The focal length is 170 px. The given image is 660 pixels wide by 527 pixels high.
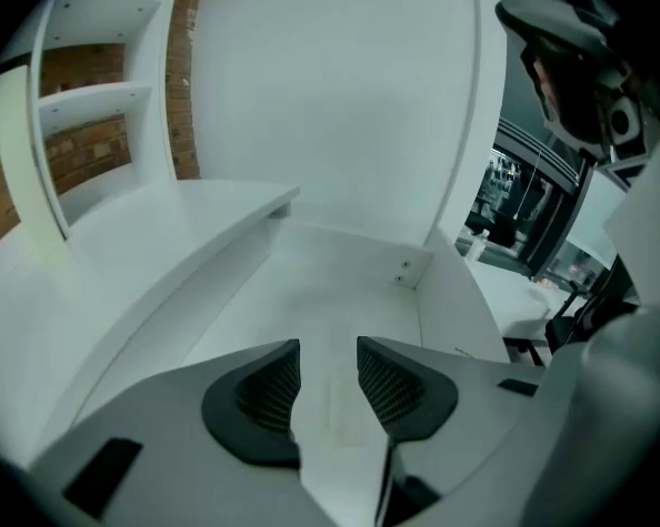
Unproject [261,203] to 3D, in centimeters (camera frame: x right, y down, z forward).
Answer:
(-8.5, -7.5, 19.3)

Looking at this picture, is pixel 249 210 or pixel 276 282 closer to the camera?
pixel 249 210

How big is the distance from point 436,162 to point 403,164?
100 mm

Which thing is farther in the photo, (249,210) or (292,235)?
(292,235)

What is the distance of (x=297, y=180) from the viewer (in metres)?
0.545

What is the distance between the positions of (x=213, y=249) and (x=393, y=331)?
0.236 metres

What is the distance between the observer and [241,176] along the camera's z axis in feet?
1.887

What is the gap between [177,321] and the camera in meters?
0.136

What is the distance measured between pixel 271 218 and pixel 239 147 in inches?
19.41

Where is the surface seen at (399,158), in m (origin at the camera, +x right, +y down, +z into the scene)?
(0.211, -0.316, 0.436)

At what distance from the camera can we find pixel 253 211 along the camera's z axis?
17.4 centimetres

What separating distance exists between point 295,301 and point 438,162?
55.1 cm

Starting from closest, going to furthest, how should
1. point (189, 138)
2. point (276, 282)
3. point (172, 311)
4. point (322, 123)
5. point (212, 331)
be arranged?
point (172, 311)
point (212, 331)
point (276, 282)
point (322, 123)
point (189, 138)

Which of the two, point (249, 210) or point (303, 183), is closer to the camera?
point (249, 210)

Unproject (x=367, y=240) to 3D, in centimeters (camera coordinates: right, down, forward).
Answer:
(5.7, -3.6, 25.4)

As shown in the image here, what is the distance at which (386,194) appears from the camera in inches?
20.09

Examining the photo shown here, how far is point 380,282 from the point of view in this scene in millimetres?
285

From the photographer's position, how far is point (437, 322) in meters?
0.184

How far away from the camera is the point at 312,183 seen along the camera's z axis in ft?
1.779

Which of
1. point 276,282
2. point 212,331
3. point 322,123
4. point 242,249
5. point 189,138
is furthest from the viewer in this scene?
point 189,138

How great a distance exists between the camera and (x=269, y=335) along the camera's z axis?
7.57 inches

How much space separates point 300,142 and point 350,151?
0.166 m

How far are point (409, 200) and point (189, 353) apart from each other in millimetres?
638
